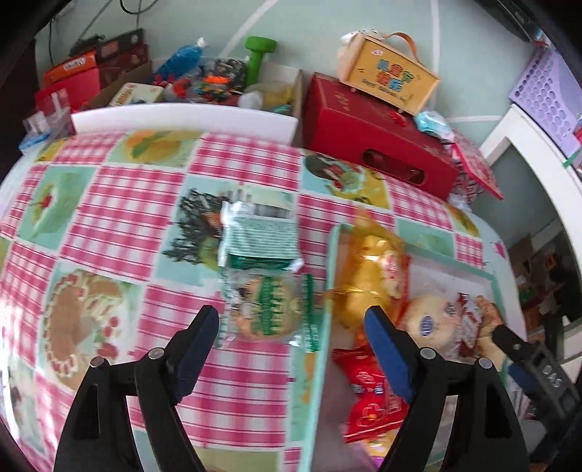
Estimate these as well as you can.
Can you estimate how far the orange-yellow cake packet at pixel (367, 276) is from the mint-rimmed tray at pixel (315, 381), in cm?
Approximately 8.6 cm.

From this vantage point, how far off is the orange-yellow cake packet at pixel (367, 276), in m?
The orange-yellow cake packet at pixel (367, 276) sits about 0.157 m away.

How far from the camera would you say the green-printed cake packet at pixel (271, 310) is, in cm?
The depth is 15.9 cm.

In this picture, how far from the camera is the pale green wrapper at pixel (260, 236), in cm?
Estimated at 18.0 cm.

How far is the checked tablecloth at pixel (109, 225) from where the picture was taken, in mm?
It's roughly 170 mm from the lens.

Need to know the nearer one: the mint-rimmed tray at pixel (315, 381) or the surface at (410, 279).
The mint-rimmed tray at pixel (315, 381) is closest.

